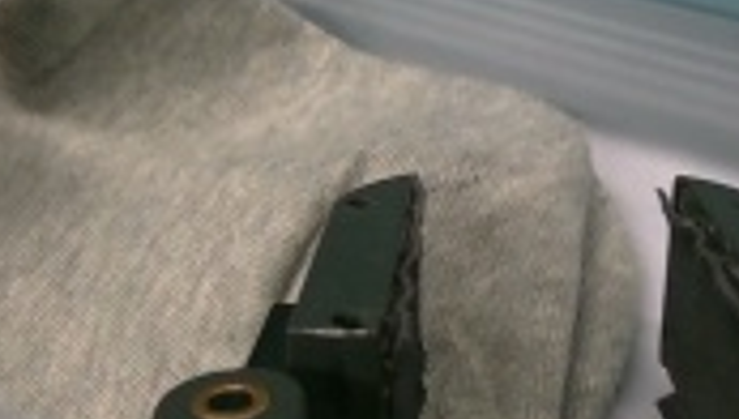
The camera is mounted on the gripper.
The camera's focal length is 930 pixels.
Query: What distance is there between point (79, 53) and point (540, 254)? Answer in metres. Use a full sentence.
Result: In the real scene, point (79, 53) and point (540, 254) are separated by 0.088 metres, point to point.
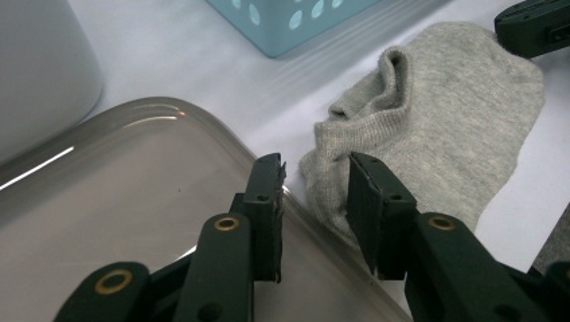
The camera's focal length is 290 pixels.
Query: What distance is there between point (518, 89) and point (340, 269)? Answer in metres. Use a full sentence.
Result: In the real scene, point (518, 89) and point (340, 269) are separated by 0.125 metres, point to point.
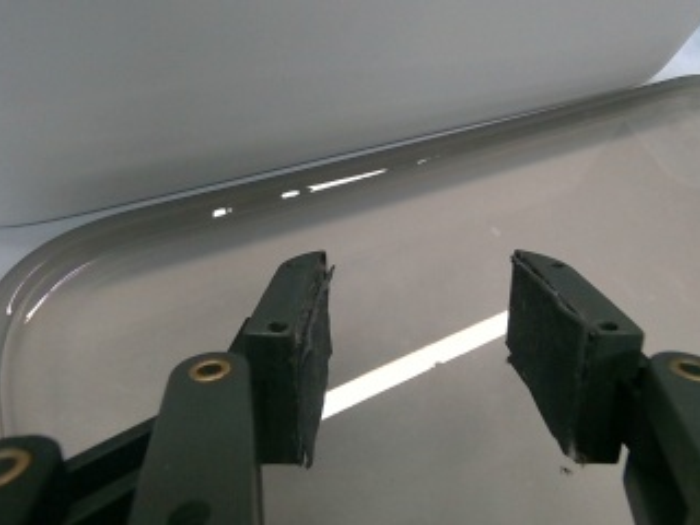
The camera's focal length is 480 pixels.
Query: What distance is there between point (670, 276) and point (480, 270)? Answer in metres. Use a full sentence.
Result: In the real scene, point (670, 276) and point (480, 270) are separated by 0.066 metres, point to point.
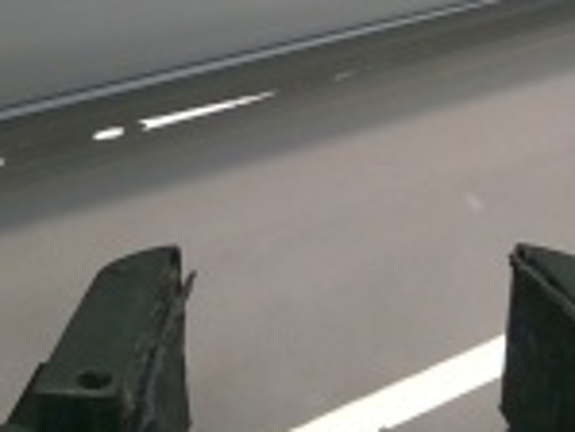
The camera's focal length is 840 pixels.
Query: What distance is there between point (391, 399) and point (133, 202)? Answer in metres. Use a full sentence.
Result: In the real scene, point (391, 399) and point (133, 202) are separated by 0.053 metres, point to point.
